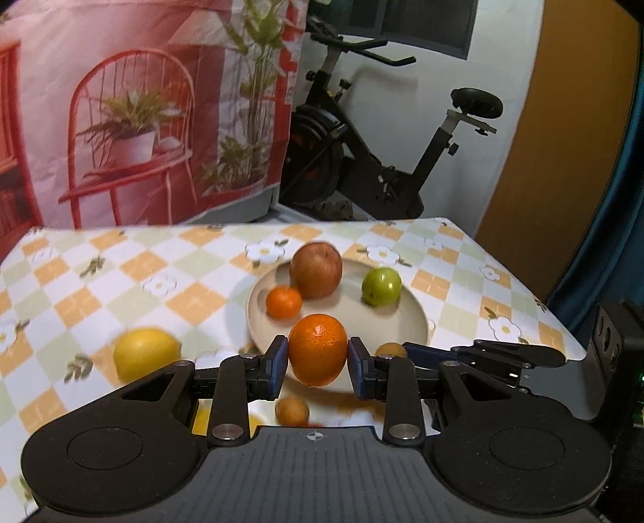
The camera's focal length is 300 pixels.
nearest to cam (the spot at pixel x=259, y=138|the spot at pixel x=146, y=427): spot at pixel x=146, y=427
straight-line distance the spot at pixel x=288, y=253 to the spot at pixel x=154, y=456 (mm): 389
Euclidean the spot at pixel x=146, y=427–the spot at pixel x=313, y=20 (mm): 1446
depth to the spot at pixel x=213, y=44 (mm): 689
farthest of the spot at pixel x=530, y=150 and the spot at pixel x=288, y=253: spot at pixel x=530, y=150
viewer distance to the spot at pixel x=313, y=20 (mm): 963
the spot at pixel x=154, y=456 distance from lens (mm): 47
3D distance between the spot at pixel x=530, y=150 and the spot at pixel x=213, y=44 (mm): 972
